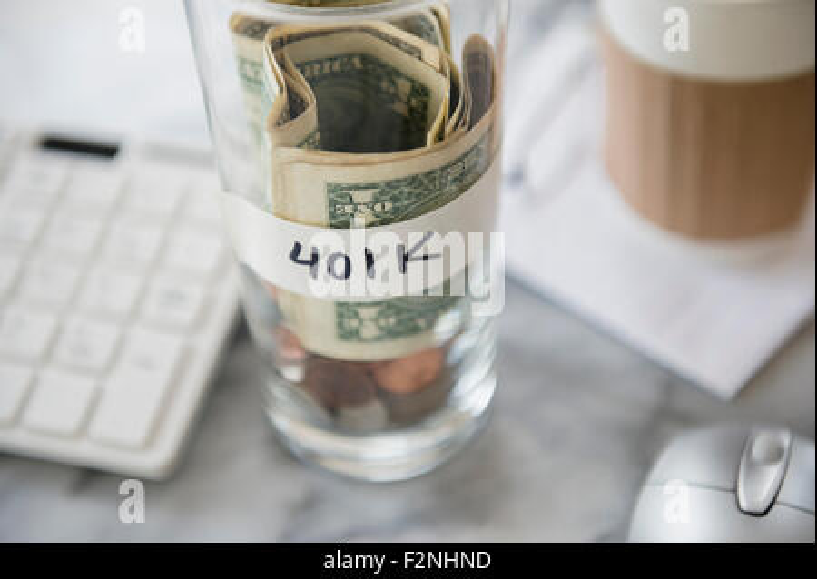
So is the white label on glass at (x=367, y=247) further from the camera than 100 centimeters, would you say? Reply YES or NO.
Answer:
NO
Need the farther of the spot at pixel (x=364, y=273) and the spot at pixel (x=774, y=178) from the camera.
Answer:
the spot at pixel (x=774, y=178)
camera to the copper coin at (x=409, y=372) distance pls
A rough figure will do.
Answer:
45 centimeters
